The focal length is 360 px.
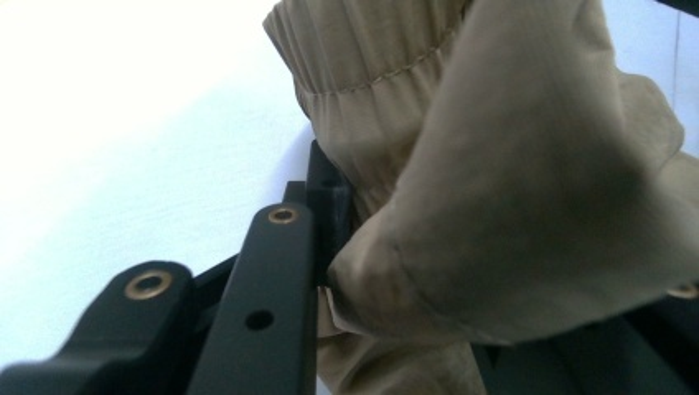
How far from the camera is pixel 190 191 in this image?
0.568ft

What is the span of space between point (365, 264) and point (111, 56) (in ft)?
0.734

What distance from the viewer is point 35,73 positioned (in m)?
0.195

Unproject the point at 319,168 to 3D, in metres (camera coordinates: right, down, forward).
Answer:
(-0.008, -0.008, 0.101)

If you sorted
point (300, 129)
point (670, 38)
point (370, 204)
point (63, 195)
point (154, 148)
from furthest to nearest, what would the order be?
point (670, 38) → point (300, 129) → point (154, 148) → point (63, 195) → point (370, 204)

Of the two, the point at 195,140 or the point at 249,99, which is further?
the point at 249,99

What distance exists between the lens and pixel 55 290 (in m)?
0.140

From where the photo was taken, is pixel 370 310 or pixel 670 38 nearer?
pixel 370 310

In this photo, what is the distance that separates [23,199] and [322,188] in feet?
0.492

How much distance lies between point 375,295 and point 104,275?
0.131m

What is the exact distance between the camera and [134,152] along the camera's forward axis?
0.180 metres

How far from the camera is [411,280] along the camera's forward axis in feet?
0.213

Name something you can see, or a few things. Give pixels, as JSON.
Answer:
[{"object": "fabric", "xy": [513, 223]}, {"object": "elastic band", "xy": [363, 78]}]

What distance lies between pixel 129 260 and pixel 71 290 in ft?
0.073

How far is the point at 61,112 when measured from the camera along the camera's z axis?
18.4cm

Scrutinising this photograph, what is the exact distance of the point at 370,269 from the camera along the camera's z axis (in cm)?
7.0

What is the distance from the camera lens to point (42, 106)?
18.4 centimetres

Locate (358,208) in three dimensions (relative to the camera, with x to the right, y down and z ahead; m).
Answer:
(0.003, 0.003, 0.101)
